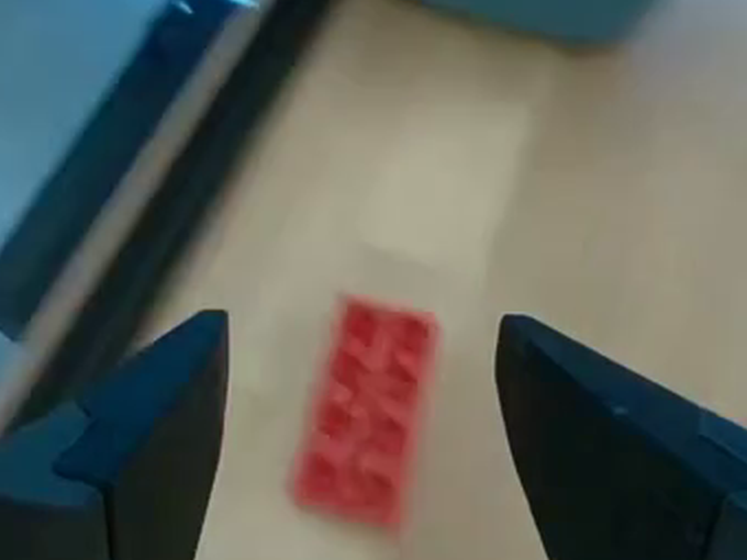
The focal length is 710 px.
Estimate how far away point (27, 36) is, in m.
1.463
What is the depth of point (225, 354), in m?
0.103
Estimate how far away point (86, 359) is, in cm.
23.5
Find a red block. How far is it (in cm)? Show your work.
Location: (365, 416)
Opposite edges: (343, 518), (392, 308)
Apparent span = √((392 - 343)² + (518 - 308)²) = 216 px
Actual span ≈ 6.5 cm
Distance from the camera = focal length · actual span / apparent span = 710 · 6.5 / 216 = 21.4 cm
